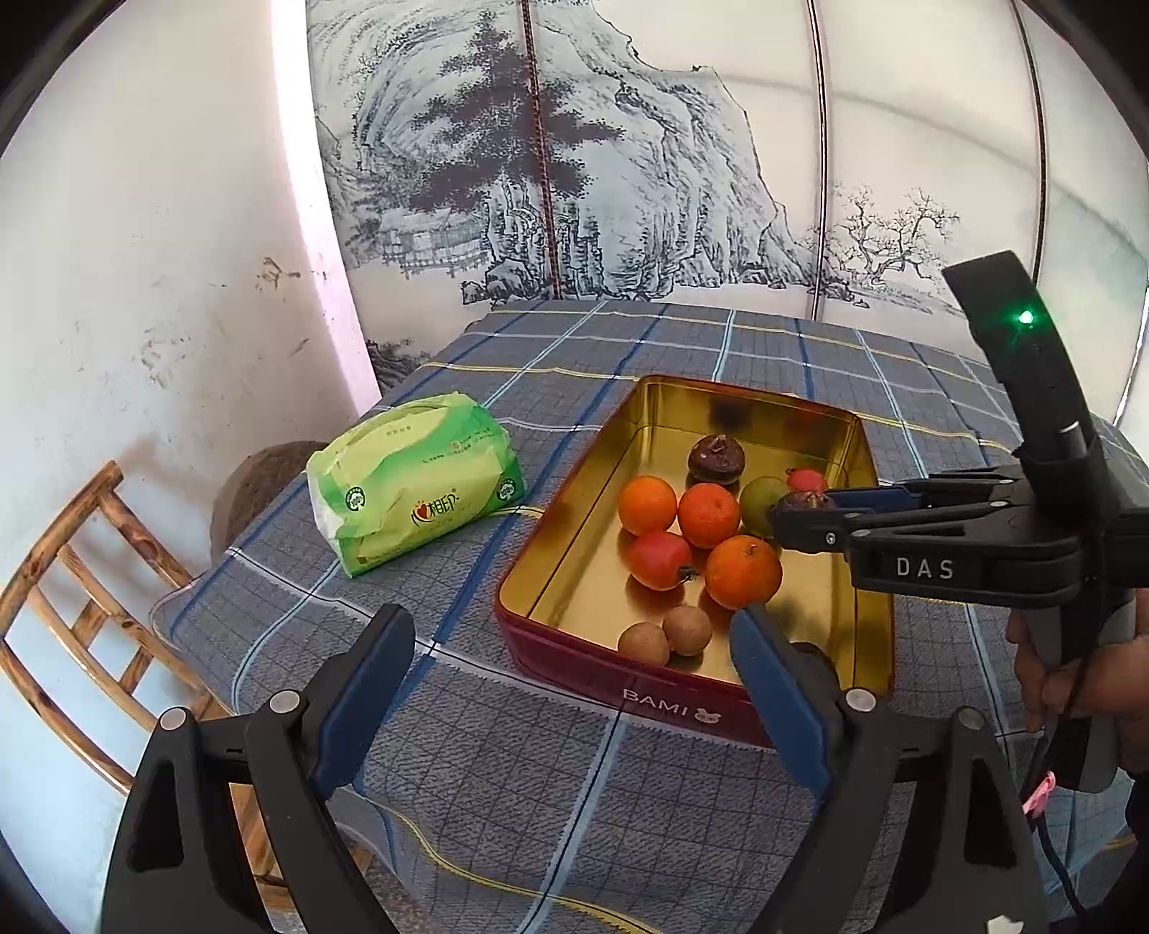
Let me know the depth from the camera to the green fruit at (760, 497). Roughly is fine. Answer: About 24 cm
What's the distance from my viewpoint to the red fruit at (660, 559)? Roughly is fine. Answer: About 22 cm
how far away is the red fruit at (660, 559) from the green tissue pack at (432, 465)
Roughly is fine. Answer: About 15 cm
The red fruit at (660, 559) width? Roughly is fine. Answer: About 3 cm
